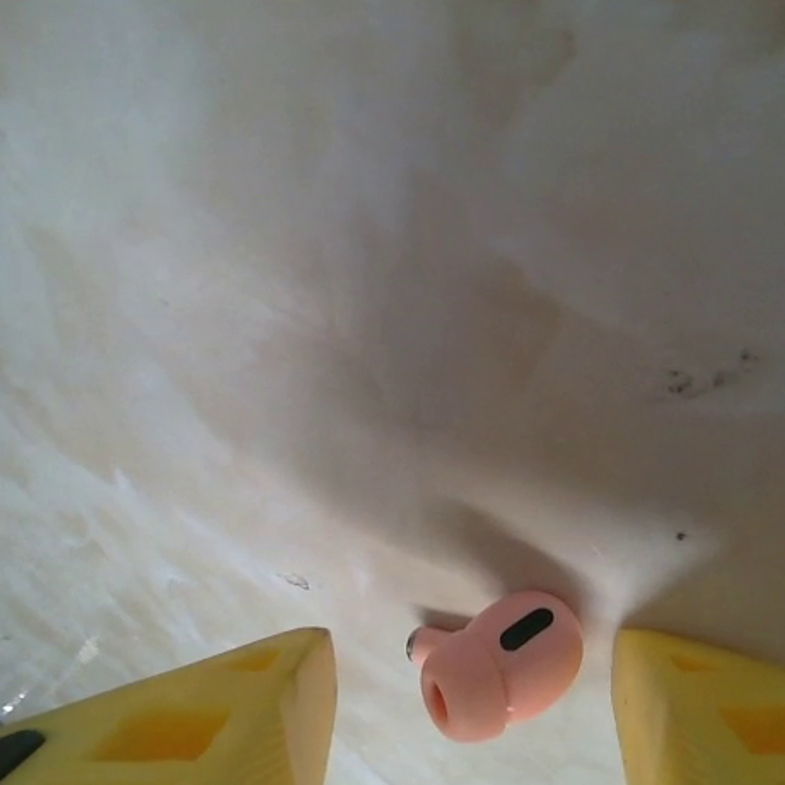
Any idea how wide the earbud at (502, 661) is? 1.5 cm
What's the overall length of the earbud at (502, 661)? 2.3 cm
